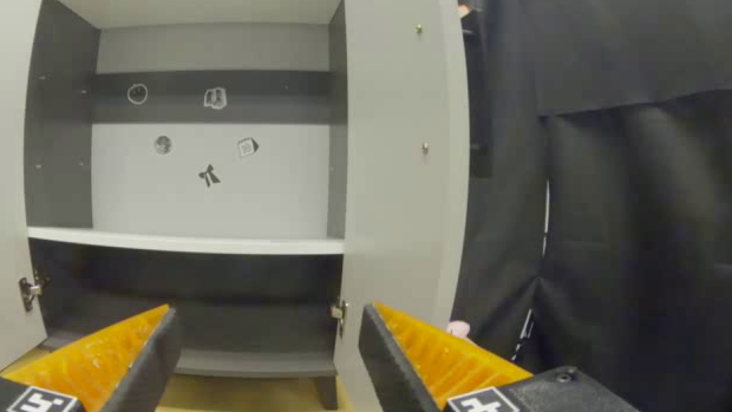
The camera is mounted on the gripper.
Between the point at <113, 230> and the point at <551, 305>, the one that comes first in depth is the point at <113, 230>.
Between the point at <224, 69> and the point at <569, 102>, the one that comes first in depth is the point at <224, 69>.
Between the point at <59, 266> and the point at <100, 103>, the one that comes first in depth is the point at <59, 266>.
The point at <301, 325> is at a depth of 63.6 cm.
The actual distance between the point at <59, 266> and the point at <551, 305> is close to 135.4 cm.
